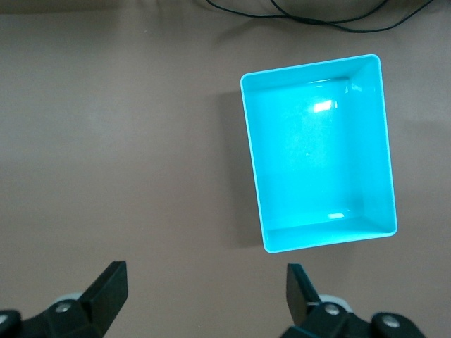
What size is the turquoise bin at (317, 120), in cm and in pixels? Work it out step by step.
Physical span ≈ 31.8 cm
Edges: (309, 64), (334, 243)
Apparent span = √((334 − 309)² + (243 − 64)²) = 181 px
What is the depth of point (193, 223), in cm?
59.2
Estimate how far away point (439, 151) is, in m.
0.57
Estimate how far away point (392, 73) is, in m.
0.56
